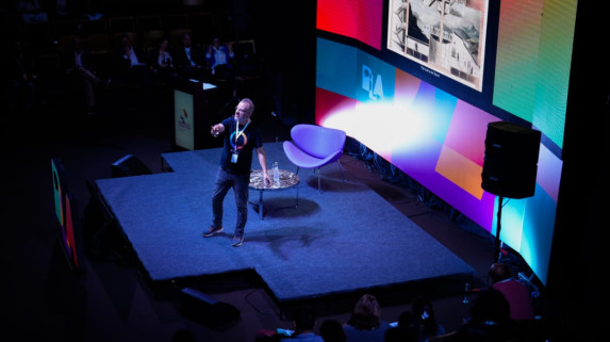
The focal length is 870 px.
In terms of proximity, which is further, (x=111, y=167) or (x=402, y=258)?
(x=111, y=167)

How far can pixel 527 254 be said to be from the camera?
7879mm

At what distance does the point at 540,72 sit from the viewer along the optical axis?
7.49 metres

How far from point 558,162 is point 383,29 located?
3.67 metres

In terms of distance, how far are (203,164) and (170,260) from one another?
110 inches

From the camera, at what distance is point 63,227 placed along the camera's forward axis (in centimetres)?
797

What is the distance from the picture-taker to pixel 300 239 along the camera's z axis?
8.47 meters

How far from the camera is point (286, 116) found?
42.7 ft

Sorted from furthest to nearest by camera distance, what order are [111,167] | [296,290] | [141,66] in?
1. [141,66]
2. [111,167]
3. [296,290]

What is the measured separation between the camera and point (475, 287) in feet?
25.9

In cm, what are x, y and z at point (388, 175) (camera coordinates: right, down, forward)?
(102, 5, 1069)

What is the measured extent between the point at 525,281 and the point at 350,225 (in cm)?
185

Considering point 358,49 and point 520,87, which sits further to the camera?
point 358,49

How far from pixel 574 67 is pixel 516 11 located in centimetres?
121

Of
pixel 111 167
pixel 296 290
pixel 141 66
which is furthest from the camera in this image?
pixel 141 66

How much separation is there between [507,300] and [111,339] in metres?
3.12

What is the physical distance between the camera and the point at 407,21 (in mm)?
9683

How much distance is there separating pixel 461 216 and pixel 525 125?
5.98 feet

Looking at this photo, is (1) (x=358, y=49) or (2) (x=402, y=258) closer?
(2) (x=402, y=258)

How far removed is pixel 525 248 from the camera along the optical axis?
792cm

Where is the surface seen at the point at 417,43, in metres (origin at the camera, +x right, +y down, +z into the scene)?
(1.23, -1.39, 9.51)

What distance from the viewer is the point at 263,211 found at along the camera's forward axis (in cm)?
913

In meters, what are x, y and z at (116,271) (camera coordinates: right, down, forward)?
(-1.77, 0.94, 8.07)
